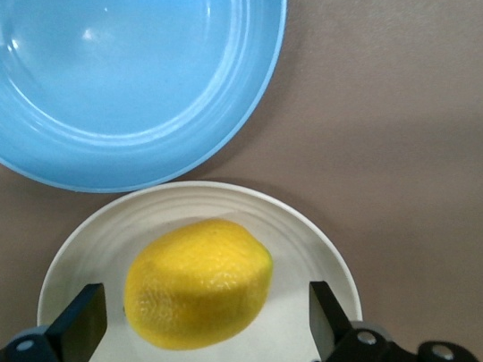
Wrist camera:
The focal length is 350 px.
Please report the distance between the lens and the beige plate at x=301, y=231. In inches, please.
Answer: The depth is 8.0 in.
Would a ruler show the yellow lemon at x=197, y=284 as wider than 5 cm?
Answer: Yes
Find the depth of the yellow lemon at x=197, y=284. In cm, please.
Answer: That's 16.7 cm.
